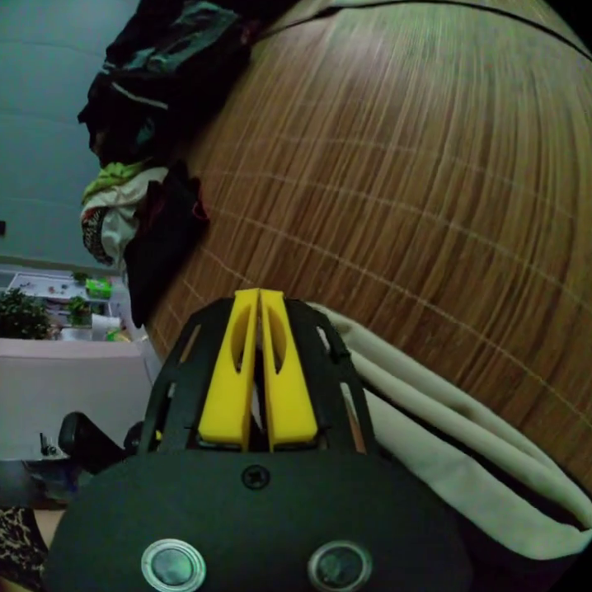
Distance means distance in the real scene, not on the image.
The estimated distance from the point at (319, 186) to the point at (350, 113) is 0.091 metres.
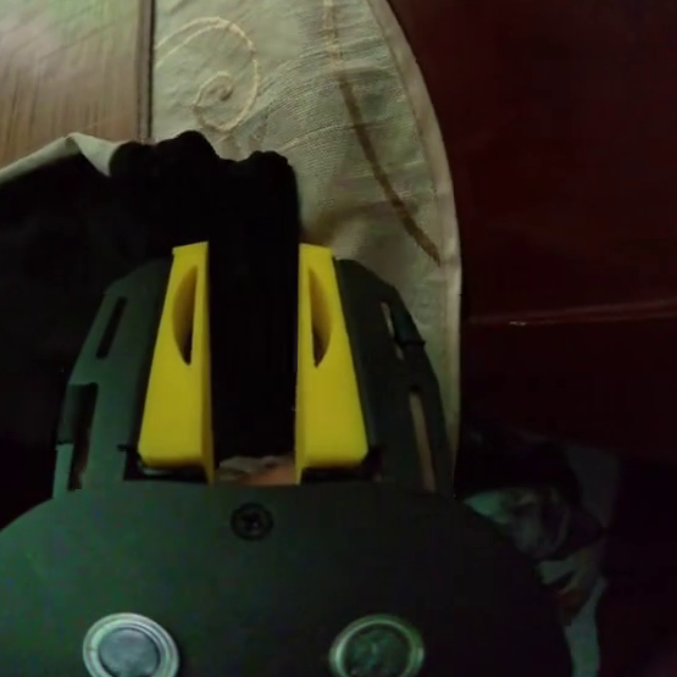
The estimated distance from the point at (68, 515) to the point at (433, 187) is 0.175 metres.
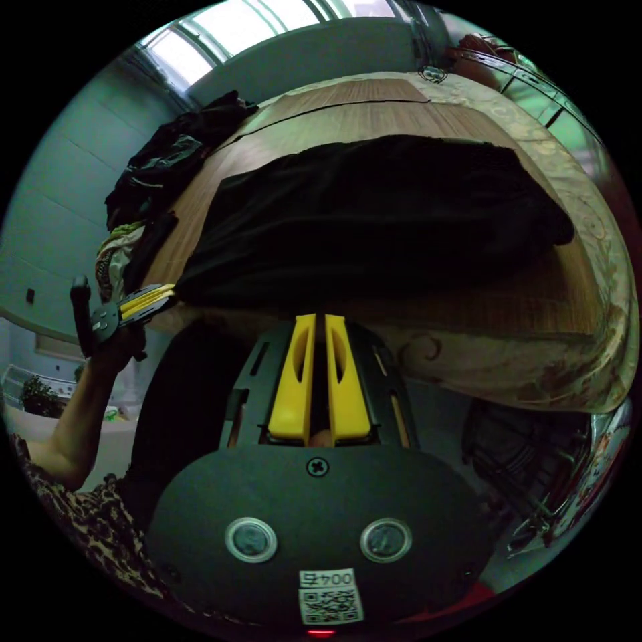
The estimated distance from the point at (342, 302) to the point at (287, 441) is 0.146 metres.
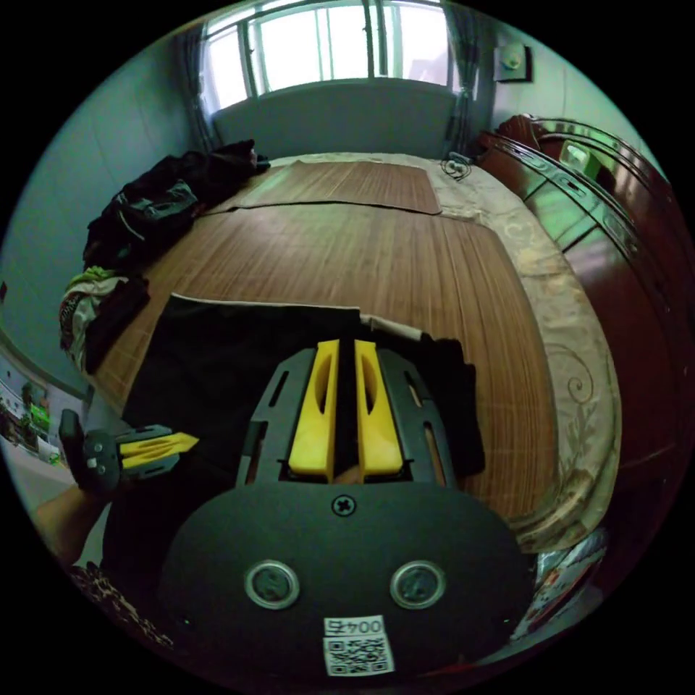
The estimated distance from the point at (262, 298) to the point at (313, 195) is 0.468 metres.
